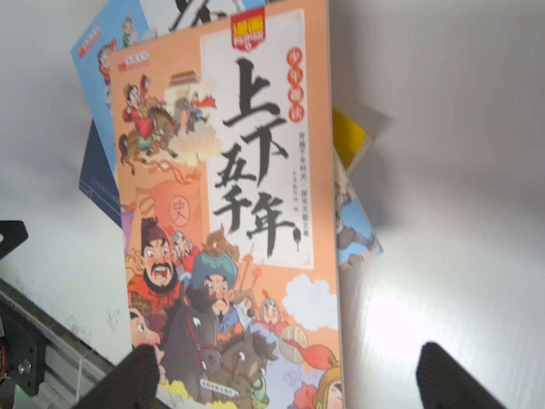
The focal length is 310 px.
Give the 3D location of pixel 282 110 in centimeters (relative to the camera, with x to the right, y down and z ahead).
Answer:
(0.6, -5.0, 17.6)

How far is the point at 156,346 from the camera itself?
0.812 feet

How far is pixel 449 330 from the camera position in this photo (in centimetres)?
16.9

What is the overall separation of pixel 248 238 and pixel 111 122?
152mm

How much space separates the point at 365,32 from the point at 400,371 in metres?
0.184

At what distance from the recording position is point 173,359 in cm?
23.9

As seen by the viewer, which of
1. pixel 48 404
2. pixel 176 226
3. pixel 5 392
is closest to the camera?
pixel 176 226

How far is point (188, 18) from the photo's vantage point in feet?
0.672

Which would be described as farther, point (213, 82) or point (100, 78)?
point (100, 78)

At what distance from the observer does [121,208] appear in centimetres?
25.0

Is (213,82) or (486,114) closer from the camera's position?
(486,114)

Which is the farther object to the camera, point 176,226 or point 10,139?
point 10,139

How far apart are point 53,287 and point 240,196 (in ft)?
0.949

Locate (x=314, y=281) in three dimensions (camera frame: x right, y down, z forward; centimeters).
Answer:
(2.4, 4.0, 17.8)

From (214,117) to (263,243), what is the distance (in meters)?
0.081

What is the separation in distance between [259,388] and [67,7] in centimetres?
36.7

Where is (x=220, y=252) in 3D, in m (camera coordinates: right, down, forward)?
(-0.034, 0.029, 0.207)

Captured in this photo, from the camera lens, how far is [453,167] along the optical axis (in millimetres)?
160

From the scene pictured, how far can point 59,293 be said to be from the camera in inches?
13.88

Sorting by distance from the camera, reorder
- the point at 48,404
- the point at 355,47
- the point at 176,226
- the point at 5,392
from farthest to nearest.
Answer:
the point at 5,392 > the point at 48,404 > the point at 176,226 > the point at 355,47

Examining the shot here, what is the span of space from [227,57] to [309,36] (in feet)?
0.178

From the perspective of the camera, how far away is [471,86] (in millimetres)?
152

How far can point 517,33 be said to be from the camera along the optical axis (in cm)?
14.1
